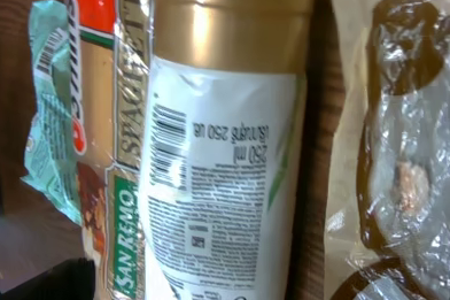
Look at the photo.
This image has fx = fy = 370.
<question>How far across, left or right, is the green packet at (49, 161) from the jaws? (Unit: inches) Reply in plain English.</question>
<answer>Estimate: 5.4 in left.</answer>
<question>How far in the gripper's pointing direction does the green packet lie beyond the fingertips? (Unit: inches) Reply in plain English.</question>
<answer>Around 5.1 in to go.</answer>
